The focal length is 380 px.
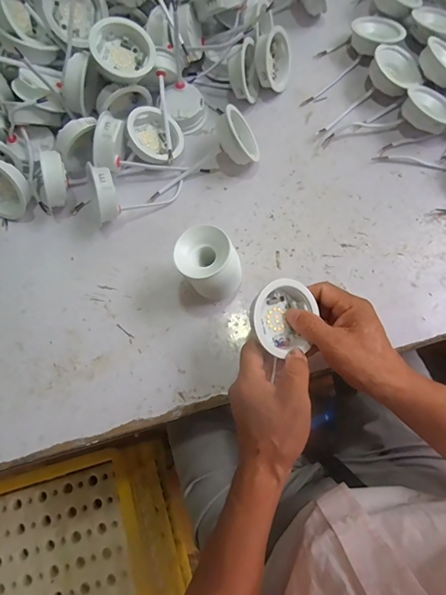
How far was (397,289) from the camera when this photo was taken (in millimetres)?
435

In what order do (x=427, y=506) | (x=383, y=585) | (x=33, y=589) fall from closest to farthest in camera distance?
(x=383, y=585), (x=427, y=506), (x=33, y=589)

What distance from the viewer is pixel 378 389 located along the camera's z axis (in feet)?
1.08

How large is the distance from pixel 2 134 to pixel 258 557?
0.54 metres

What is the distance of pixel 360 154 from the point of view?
0.48 meters

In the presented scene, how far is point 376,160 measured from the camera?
481mm

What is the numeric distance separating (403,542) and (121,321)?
338 millimetres

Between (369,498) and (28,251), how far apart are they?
1.558 feet

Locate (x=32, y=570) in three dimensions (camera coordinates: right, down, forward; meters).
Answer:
(-0.493, 0.704, 0.974)

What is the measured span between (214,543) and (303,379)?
145 millimetres

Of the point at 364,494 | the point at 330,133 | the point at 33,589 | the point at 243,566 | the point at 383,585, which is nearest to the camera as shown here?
the point at 383,585

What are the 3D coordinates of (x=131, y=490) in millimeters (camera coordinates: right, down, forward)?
(-169, 354, 691)

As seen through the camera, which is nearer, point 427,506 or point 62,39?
point 427,506

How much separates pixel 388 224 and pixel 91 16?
44.6 centimetres

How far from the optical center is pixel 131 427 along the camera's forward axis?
0.40 m

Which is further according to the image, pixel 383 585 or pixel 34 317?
pixel 34 317

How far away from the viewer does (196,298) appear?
44.0cm

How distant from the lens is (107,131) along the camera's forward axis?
1.408 ft

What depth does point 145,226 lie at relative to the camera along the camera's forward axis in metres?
0.47

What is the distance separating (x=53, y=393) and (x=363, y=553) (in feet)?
1.09

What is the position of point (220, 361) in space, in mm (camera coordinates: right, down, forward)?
(-3, 71, 419)

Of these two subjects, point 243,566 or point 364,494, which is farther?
point 364,494

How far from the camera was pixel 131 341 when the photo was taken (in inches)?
16.91
